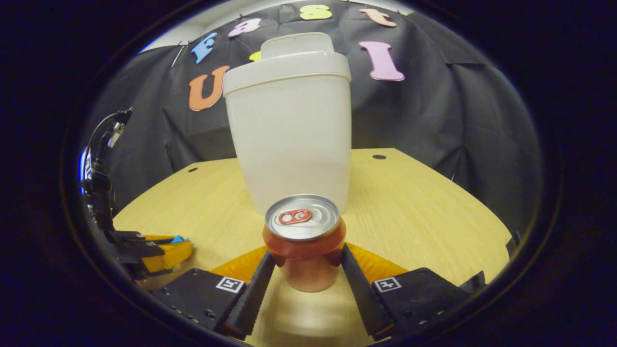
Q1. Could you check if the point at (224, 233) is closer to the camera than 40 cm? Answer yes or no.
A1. Yes.

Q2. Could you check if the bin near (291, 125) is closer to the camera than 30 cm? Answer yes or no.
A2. Yes.

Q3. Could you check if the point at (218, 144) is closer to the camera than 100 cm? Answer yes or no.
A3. Yes.

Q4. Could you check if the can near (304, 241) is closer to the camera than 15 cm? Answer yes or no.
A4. Yes.

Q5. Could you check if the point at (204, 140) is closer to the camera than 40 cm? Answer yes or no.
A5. No.

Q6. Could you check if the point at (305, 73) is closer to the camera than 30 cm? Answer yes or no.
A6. Yes.

